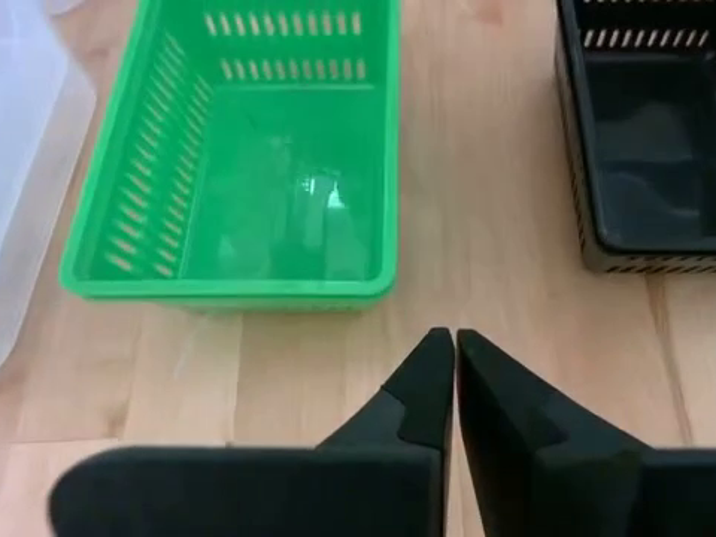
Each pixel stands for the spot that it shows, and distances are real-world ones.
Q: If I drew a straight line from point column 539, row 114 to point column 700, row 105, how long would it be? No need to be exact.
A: I get 3 inches.
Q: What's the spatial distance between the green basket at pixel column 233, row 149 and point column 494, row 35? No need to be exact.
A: Somewhere around 7 inches.
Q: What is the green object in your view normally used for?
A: Holding and organizing small items
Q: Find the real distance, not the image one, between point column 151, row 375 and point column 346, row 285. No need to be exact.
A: Best guess: 4 inches.
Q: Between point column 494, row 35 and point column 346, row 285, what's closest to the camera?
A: Point column 346, row 285 sits closer.
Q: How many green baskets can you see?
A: There is one green basket.
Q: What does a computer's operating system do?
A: It manages the computer's hardware and lets other programs run on it.
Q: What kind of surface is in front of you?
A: A light wooden surface
